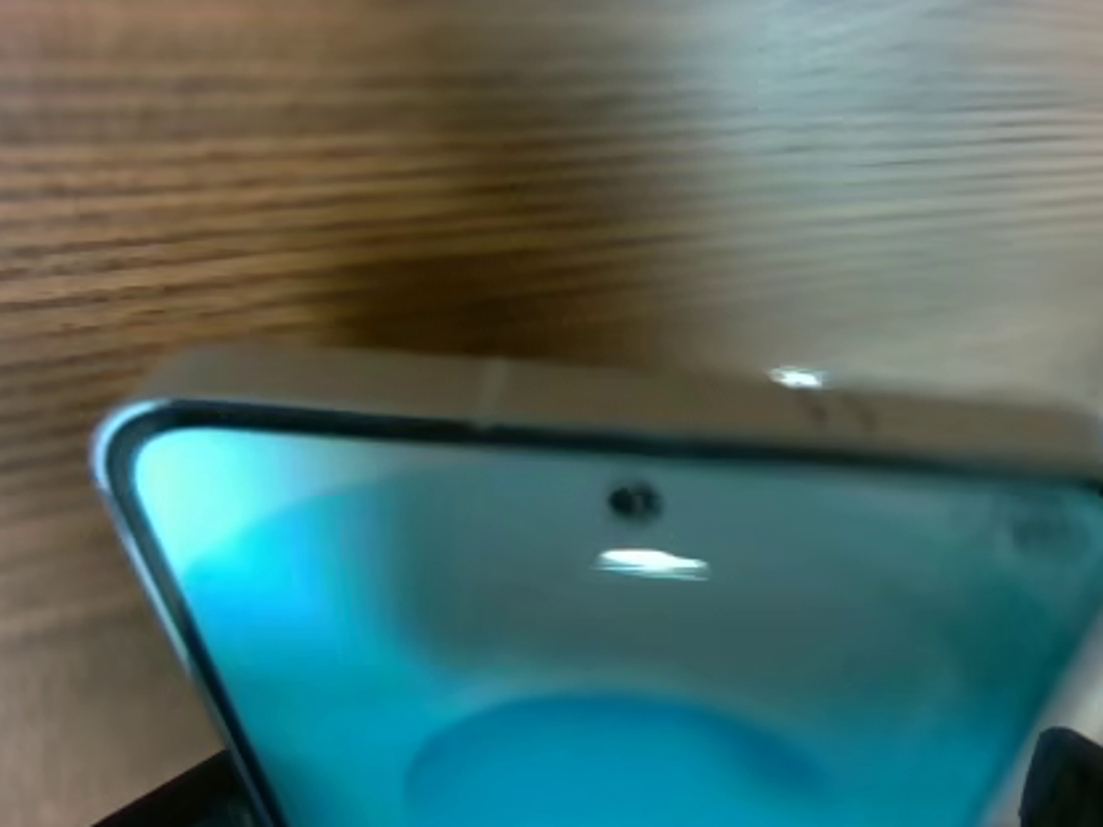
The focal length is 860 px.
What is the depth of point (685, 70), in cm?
10.1
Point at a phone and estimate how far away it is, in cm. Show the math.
Pixel: (629, 634)
Endpoints: (171, 636), (1061, 683)
Apparent size = √((1061 − 171)² + (683 − 636)²) = 891 px
Real size ≈ 7.0 cm
Depth = focal length × real size / apparent size = 860 × 7.0 / 891 = 6.8 cm
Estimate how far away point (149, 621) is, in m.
0.102
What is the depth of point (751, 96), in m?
0.108
